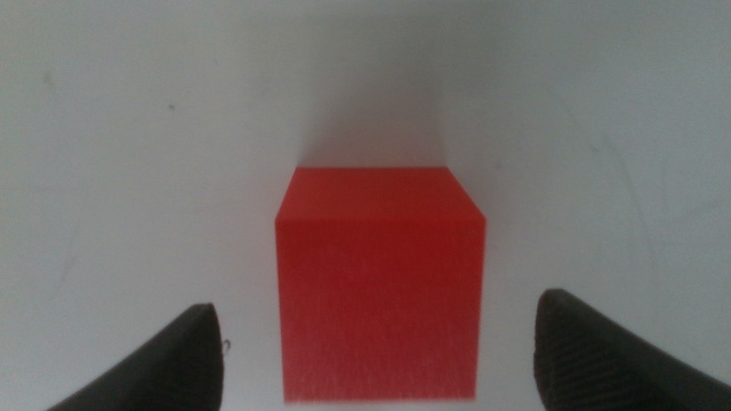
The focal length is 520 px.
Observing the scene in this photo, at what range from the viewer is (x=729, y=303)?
7.01 inches

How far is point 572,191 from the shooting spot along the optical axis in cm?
16.6

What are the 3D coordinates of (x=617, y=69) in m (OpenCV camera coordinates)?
(0.076, -0.041, 0.157)

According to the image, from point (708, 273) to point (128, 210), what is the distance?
19.2 centimetres

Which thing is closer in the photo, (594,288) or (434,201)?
(434,201)

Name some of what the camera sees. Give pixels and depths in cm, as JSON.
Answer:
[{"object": "red cube", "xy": [379, 280], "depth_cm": 11.9}]

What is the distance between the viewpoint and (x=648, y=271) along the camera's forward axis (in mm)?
175

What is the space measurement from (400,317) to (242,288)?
7.2cm

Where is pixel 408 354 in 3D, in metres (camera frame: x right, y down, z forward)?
(0.010, 0.036, 0.124)

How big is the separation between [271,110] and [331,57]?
0.024 m

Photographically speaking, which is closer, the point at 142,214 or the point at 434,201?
the point at 434,201

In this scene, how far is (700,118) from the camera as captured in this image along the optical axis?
16.2 cm

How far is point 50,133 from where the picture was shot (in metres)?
0.155

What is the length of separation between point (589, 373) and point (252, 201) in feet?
0.358

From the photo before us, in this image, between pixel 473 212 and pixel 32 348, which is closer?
pixel 473 212

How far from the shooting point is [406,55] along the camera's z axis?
0.507 ft

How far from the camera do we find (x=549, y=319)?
110 millimetres

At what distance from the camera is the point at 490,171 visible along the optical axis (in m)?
0.164
